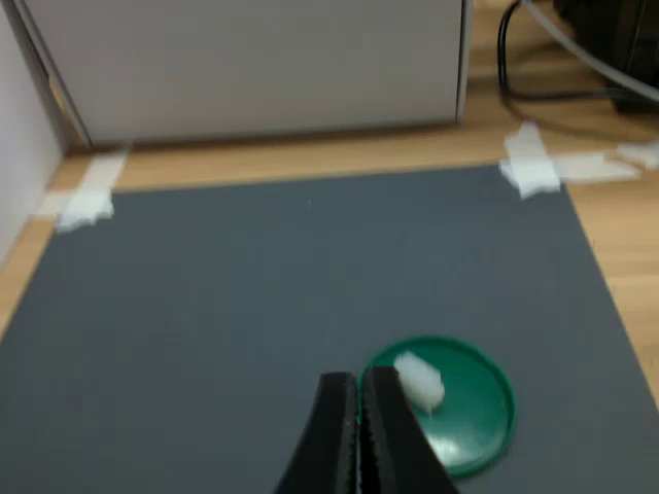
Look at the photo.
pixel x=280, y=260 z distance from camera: 17.9 inches
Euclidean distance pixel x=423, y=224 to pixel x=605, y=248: 4.9 inches
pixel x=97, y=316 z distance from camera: 17.3 inches
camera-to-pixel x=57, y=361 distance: 16.3 inches
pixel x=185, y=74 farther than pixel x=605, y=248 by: 4.4 inches
